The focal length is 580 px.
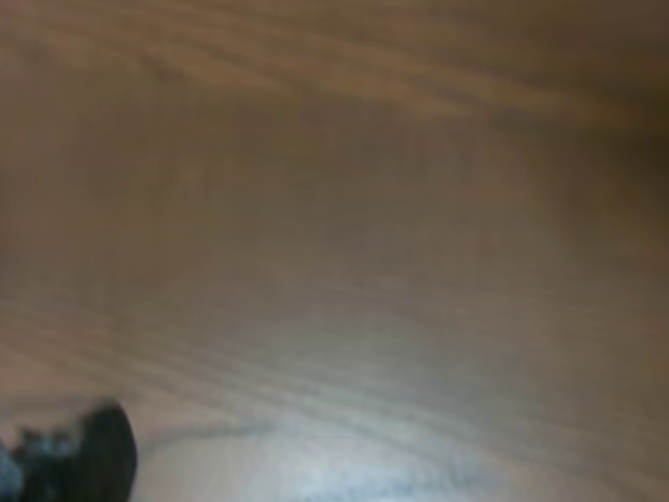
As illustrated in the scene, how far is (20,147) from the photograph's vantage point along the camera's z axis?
36.4cm

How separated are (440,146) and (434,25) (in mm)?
64

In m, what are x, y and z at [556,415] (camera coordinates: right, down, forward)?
(0.107, 0.079, 0.270)

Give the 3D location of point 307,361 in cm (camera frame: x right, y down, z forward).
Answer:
(-1.3, 5.7, 30.7)

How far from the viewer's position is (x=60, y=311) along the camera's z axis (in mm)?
351

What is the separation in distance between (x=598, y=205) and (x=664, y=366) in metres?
0.083

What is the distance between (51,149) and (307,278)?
174 millimetres

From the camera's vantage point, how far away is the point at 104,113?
0.350 meters

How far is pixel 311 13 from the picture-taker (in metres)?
0.318

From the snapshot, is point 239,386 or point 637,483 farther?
point 239,386

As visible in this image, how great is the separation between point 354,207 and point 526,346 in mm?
112

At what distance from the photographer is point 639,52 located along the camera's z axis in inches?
10.55

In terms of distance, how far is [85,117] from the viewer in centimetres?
35.3

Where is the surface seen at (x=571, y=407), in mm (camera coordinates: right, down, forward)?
(114, 76, 269)

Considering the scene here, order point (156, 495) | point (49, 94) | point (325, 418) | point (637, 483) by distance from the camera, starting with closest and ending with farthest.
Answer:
1. point (637, 483)
2. point (325, 418)
3. point (156, 495)
4. point (49, 94)

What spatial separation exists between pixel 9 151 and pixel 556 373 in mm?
333

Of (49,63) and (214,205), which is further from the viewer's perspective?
(49,63)

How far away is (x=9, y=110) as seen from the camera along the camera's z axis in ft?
1.207

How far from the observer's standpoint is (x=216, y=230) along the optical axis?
326 millimetres

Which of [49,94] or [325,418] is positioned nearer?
[325,418]

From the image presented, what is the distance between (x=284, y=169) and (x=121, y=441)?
231mm

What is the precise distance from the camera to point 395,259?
0.297 meters

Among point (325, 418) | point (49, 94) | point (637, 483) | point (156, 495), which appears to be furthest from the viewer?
point (49, 94)
